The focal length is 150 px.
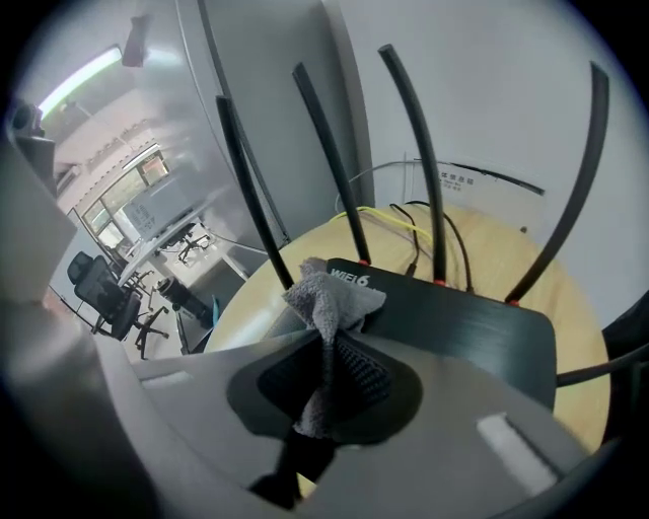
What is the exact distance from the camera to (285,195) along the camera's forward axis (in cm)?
33.7

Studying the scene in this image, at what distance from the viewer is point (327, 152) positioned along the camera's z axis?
105 millimetres

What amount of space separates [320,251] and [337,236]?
0.149ft

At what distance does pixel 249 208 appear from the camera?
10.7 cm

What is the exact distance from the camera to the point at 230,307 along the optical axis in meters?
0.210

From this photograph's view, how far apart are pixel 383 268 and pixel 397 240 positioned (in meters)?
0.062

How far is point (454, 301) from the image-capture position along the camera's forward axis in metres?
0.100

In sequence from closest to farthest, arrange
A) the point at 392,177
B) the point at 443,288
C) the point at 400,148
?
the point at 443,288 → the point at 400,148 → the point at 392,177

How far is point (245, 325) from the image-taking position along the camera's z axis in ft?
0.592

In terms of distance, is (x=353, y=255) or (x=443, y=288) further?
(x=353, y=255)

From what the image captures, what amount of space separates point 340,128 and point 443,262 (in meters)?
0.584

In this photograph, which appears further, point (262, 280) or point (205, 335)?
point (205, 335)

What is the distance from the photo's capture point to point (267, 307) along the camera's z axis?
19.6cm

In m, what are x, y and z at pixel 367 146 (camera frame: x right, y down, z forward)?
(0.160, -0.424, 0.500)

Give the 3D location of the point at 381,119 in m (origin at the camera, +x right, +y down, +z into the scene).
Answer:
(0.129, -0.318, 0.269)

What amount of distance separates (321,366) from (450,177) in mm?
391

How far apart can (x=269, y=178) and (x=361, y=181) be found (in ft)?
1.544

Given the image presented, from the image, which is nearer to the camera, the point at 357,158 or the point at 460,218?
the point at 460,218

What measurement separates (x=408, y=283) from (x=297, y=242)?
215 mm

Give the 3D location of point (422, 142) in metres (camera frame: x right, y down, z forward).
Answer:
(0.060, -0.071, 0.072)

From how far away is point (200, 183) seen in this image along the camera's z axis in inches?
12.44

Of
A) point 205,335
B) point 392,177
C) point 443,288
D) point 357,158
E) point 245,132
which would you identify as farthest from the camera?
point 357,158

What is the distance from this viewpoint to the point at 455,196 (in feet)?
0.842
